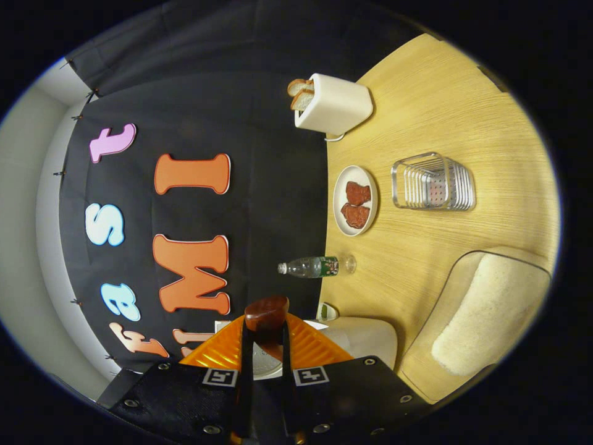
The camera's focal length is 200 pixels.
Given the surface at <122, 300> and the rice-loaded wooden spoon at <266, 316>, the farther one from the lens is the surface at <122, 300>.
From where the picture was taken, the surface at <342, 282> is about 613 millimetres away.
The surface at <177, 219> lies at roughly 602 millimetres from the camera.
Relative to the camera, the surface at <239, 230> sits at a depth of 668 millimetres.
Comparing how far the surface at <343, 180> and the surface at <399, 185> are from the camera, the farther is the surface at <343, 180>.
